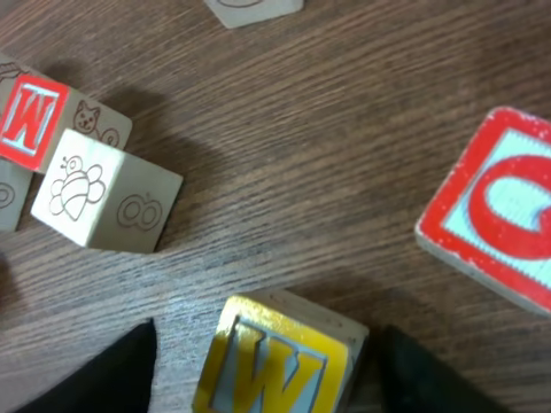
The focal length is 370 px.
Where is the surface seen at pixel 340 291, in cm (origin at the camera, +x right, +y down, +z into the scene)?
(1.8, 2.4, 10.6)

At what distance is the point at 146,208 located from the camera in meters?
0.121

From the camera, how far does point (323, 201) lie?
4.43 inches

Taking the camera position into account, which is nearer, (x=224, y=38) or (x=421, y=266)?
(x=421, y=266)

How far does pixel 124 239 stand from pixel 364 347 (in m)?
0.079

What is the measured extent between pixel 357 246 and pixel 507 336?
0.042 m

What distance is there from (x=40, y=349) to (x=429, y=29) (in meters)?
0.180

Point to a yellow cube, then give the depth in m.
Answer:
(282,367), 0.079 m

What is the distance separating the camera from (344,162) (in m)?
0.112

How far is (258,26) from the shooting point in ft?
0.434

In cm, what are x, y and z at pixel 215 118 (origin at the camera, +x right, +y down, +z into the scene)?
(-2.2, -3.1, 13.3)

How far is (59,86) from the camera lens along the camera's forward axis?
0.125 meters

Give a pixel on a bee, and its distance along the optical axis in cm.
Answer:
(106, 188), 10.7 cm

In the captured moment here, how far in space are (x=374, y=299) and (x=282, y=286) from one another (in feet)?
0.089

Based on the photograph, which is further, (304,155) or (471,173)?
(304,155)

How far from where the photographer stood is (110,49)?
16.0cm

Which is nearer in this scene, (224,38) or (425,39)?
(425,39)

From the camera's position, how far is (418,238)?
0.257 ft

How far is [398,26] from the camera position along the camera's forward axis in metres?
0.113
